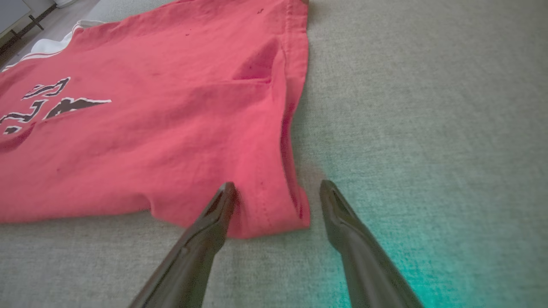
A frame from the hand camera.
Comparing the cloth at (149, 128) with the surface at (276, 24), the nearer to the camera is the cloth at (149, 128).
Between the cloth at (149, 128) and the surface at (276, 24), the distance is 122 millimetres.
Measured in 3D, the distance from the surface at (292, 257) to the surface at (244, 294) is 25 millimetres.
The range from the camera to the surface at (300, 214) is 94 millimetres.
From where the picture was taken, the surface at (502, 113) is about 103 millimetres away.
The surface at (292, 257) lies at roughly 89 millimetres from the camera.
Of the surface at (176, 254) and the surface at (238, 179), the one farther from the camera is the surface at (238, 179).
